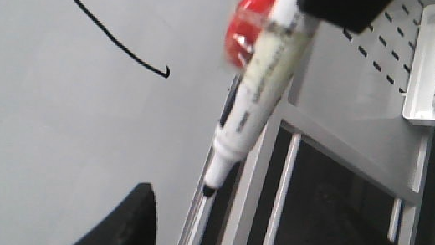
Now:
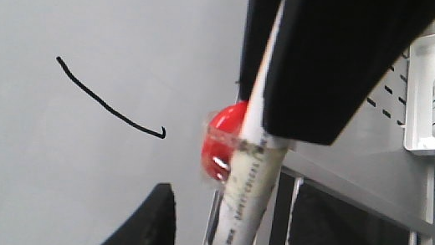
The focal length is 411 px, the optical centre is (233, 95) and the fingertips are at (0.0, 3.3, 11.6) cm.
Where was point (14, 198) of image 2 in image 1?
[8, 126]
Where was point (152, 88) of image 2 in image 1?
[159, 24]
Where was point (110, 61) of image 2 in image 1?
out of view
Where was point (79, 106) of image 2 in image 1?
[82, 34]
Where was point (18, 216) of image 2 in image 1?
[11, 145]
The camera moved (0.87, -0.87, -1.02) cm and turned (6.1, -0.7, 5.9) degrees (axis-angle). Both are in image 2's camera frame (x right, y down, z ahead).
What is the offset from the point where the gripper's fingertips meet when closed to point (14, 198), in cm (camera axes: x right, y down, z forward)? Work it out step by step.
In image 1: (8, 126)
Lens distortion: small
Without the rotation = (8, 126) rotated by (-6.1, 0.7, -5.9) degrees = (17, 193)
Disparity in y = 193 − 198 = -5 px, too small to triangulate
Estimated depth ≈ 25.7 cm
Right of the camera ≈ -13.5 cm
Down from the camera ≈ 6.3 cm
Offset = (right, down, depth) − fingertips = (-13.5, 6.3, 25.7) − (0.0, 3.3, 11.6) = (-13.5, 3.0, 14.1) cm
Would closing now pinch that exact spot? no
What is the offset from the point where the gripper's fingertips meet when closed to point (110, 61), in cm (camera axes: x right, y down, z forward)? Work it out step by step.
In image 1: out of view, so can't triangulate
Estimated depth ≈ 31.4 cm
Right of the camera = (x − centre x) × depth ÷ focal length = (110 − 233) × 31.4 ÷ 411 = -9.4 cm
Down from the camera = (y − centre y) × depth ÷ focal length = (61 − 95) × 31.4 ÷ 411 = -2.6 cm
Offset = (right, down, depth) − fingertips = (-9.4, -2.6, 31.4) − (0.0, 3.3, 11.6) = (-9.4, -5.9, 19.8) cm
Would closing now pinch that exact spot? no
